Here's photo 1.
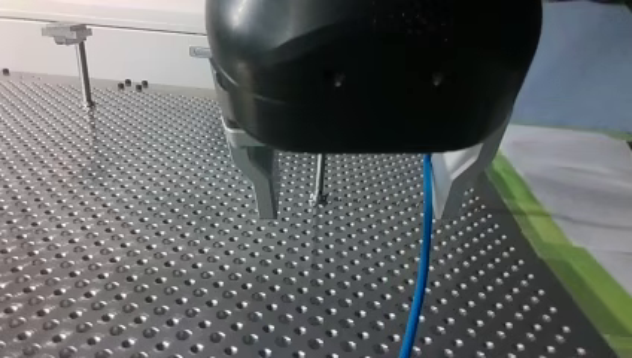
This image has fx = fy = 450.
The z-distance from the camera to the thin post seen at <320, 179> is 44.4 centimeters.
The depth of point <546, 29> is 110.0 centimeters.
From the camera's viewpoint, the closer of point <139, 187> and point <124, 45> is point <139, 187>.
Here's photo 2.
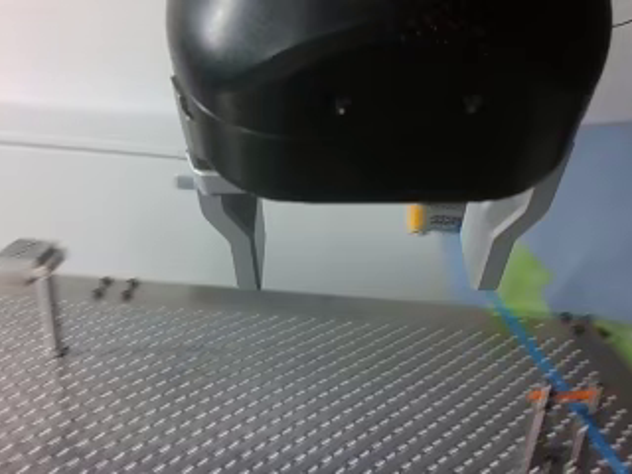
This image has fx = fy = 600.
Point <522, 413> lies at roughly 51.7 centimeters from the camera.
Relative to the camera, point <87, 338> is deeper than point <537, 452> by 28.8 centimeters.
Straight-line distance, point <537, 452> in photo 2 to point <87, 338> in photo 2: 43.2 centimeters.
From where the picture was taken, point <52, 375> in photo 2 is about 51.1 centimeters away.
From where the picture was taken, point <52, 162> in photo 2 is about 109.8 centimeters away.
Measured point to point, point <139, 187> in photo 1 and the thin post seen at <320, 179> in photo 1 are 17.6 centimeters apart.
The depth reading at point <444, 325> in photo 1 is 30.2 centimeters.
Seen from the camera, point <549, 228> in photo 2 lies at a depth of 95.5 centimeters.
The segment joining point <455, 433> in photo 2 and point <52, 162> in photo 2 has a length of 90.1 centimeters.
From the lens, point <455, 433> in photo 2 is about 48.5 centimeters away.
